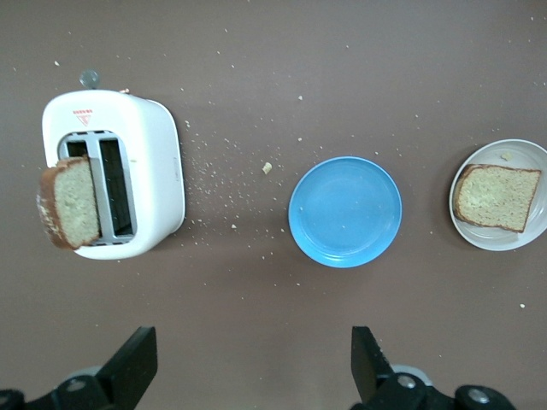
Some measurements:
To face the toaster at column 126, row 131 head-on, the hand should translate 179mm left and 136mm up.
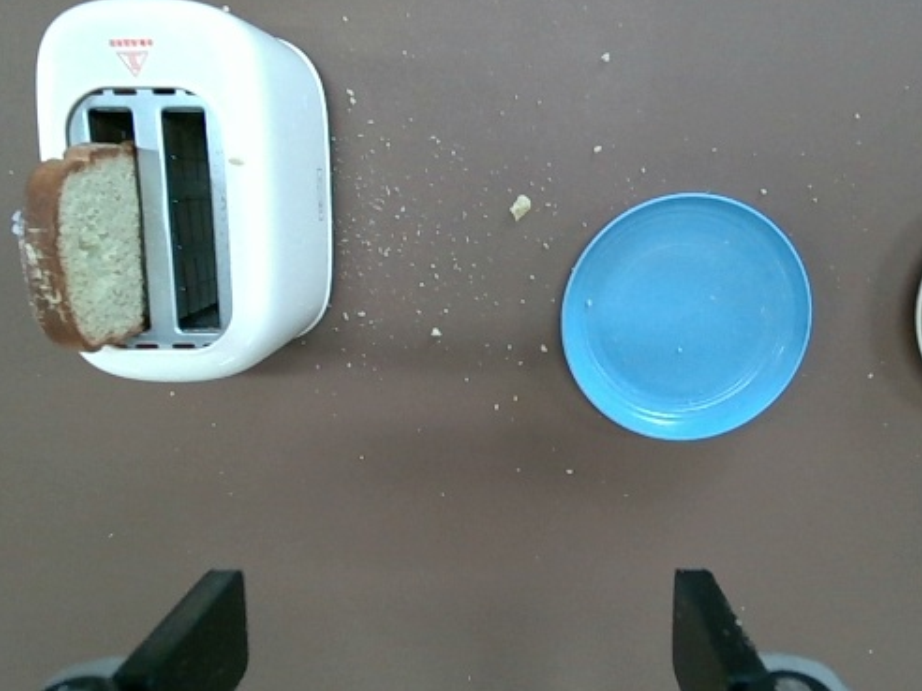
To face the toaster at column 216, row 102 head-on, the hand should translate 154mm left and 158mm up.
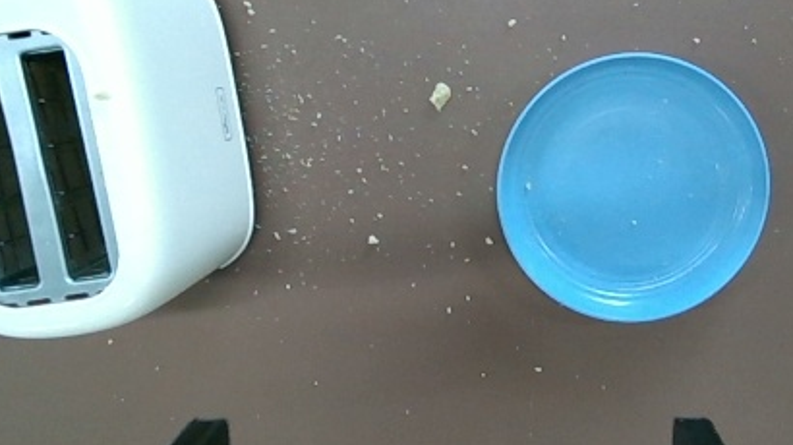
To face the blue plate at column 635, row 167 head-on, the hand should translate 109mm right and 16mm up.
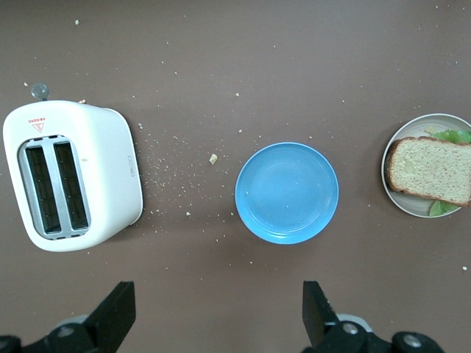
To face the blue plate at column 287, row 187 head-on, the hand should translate 107mm right and 13mm up.
